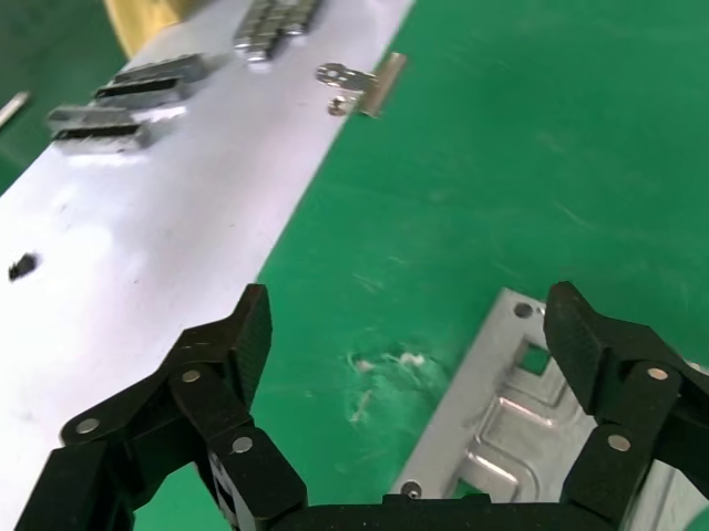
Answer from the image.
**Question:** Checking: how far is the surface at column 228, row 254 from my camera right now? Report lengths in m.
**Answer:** It's 0.322 m away.

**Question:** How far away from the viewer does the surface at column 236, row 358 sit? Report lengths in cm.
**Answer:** It's 12.4 cm away.

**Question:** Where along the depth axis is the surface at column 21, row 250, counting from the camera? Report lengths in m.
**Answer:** About 0.378 m.

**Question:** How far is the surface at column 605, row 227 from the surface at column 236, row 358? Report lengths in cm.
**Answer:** Estimated: 21.3 cm.

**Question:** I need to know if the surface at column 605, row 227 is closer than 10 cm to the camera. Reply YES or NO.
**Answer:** NO.

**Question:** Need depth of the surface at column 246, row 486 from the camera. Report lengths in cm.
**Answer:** It's roughly 8.0 cm from the lens.

